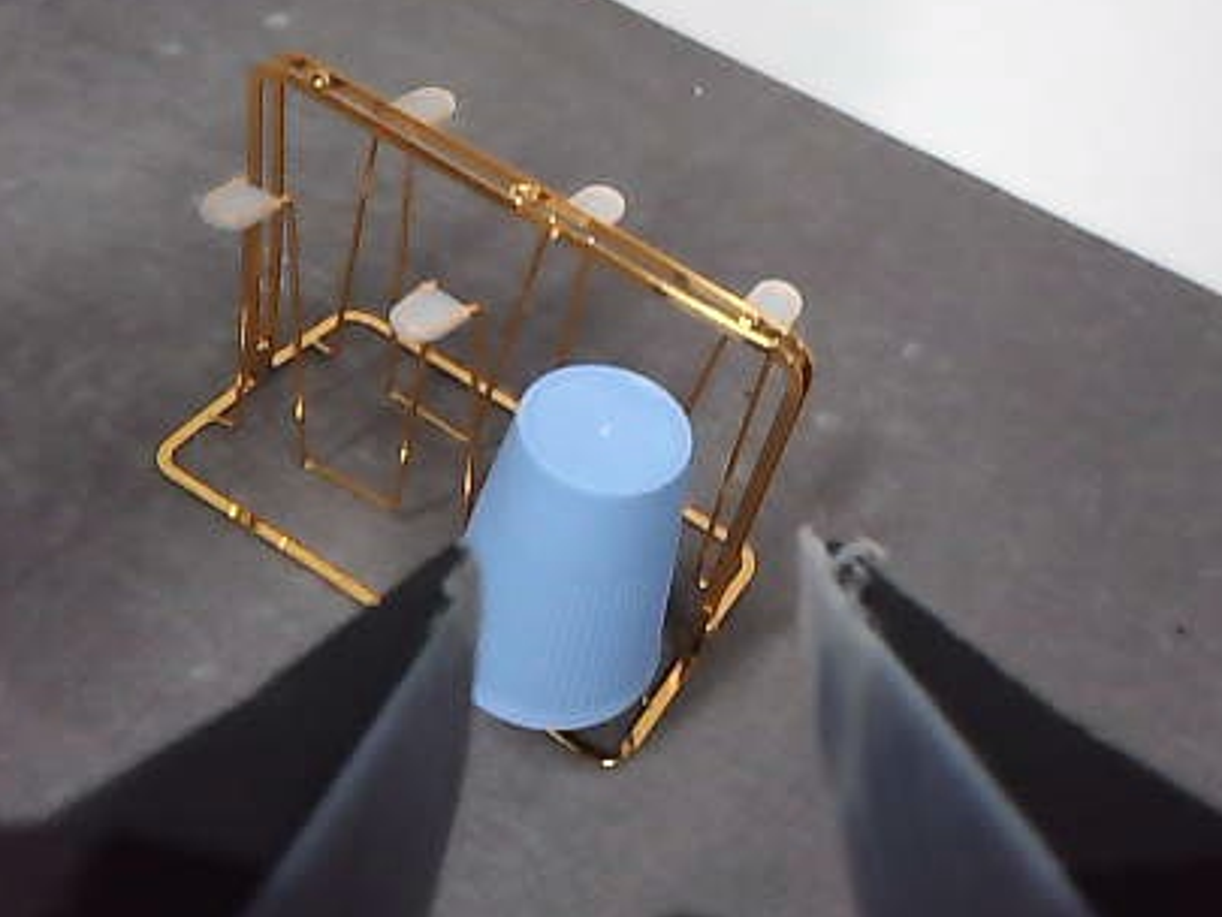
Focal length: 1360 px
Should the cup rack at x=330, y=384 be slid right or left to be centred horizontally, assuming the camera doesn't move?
Right.

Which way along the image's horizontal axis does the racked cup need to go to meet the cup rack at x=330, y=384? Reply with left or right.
Left.

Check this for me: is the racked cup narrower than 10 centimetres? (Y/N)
Y.

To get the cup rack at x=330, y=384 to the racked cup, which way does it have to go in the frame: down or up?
Down.

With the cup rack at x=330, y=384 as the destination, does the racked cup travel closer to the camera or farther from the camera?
Farther.

